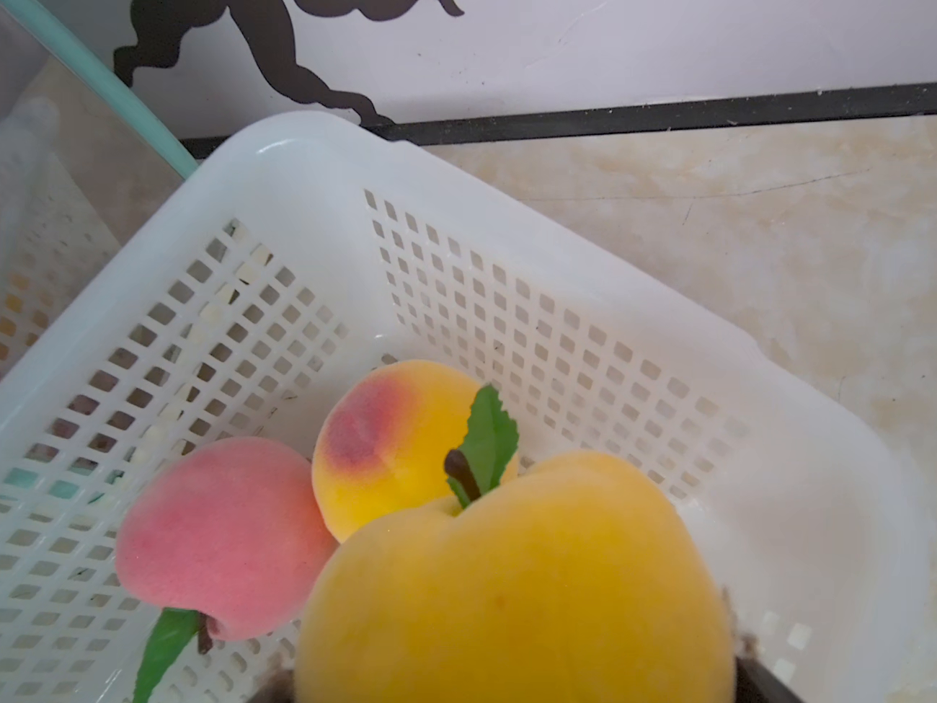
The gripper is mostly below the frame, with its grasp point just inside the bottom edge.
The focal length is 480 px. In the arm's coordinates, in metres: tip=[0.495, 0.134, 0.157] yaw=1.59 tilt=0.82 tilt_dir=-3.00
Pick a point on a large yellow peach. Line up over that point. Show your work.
Large yellow peach: at (514, 598)
Where the gripper would land: (519, 694)
Offset right in the image ≈ 0.002 m
Offset up in the image ≈ 0.016 m
Image right, in the arm's axes = (cos(yaw), sin(yaw)) = (cos(1.59), sin(1.59)) = (-0.019, 1.000)
Image up, in the arm's axes = (-sin(yaw), cos(yaw)) = (-1.000, -0.019)
Move = offset right * image right + offset up * image up = 0.002 * (-0.019, 1.000) + 0.016 * (-1.000, -0.019) = (-0.016, 0.002) m
Goal = tip + move = (0.495, 0.134) + (-0.016, 0.002) = (0.479, 0.136) m
Length of the move = sqrt((-0.016)^2 + 0.002^2) = 0.016 m
Lined up before moving (within 0.02 m)? 0.016 < 0.02, so yes
